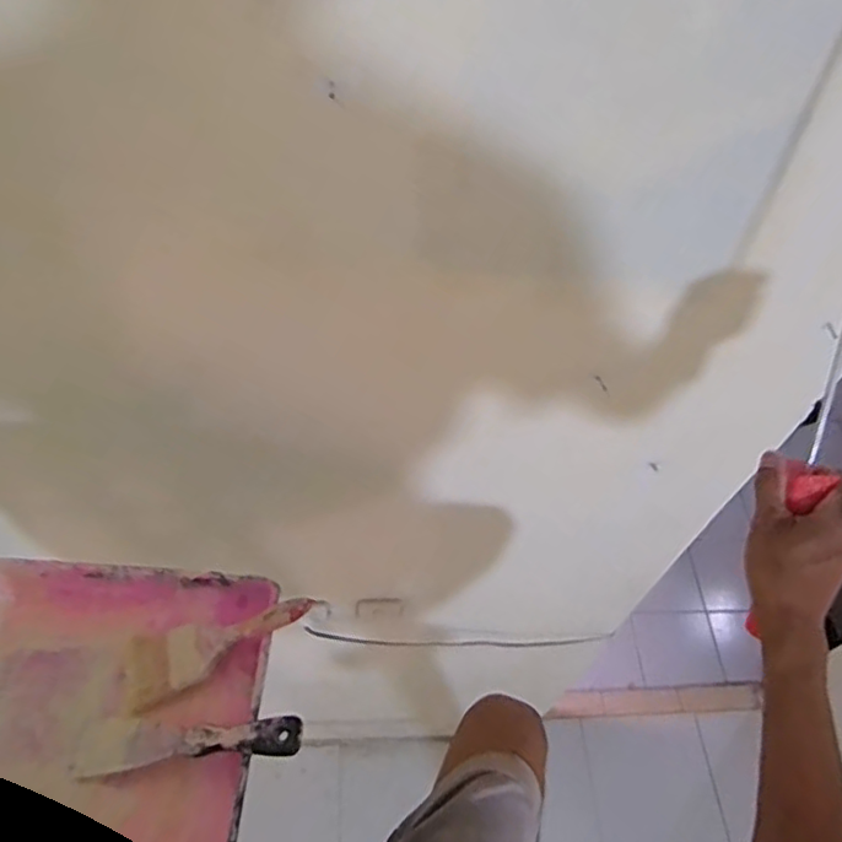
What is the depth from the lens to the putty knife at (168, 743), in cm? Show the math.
Opposite edges: (77, 752), (303, 726)
True span across the view ≈ 19.0 cm
Span in the image = sqrt((303 - 77)^2 + (752 - 726)^2) = 227 px
Focal length ≈ 700 px
Depth = focal length * true span / span in the image = 700 * 19.0 / 227 = 58.6 cm
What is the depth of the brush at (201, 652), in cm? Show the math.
Opposite edges: (125, 686), (315, 602)
True span across the view ≈ 18.9 cm
Span in the image = sqrt((315 - 125)^2 + (686 - 602)^2) = 208 px
Depth = focal length * true span / span in the image = 700 * 18.9 / 208 = 63.6 cm
